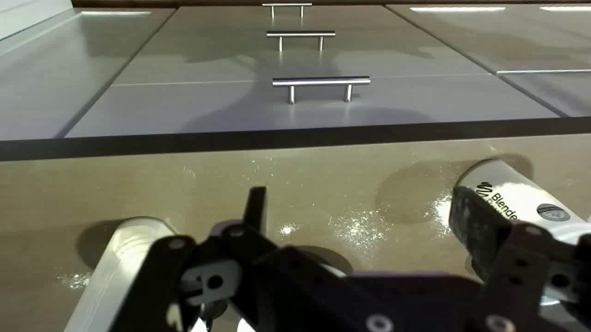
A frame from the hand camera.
Tell me the distance between the camera and the shorter shaker bottle seen at [530, 198]. -> about 12.8 in
What is the distance between the camera and the brown counter seen at [318, 185]? -> about 14.8 in
Need depth of the surface at [243, 86] from the camera. -> about 19.4 in
For this image, determine the depth of the surface at [287, 108]. -> about 17.1 in
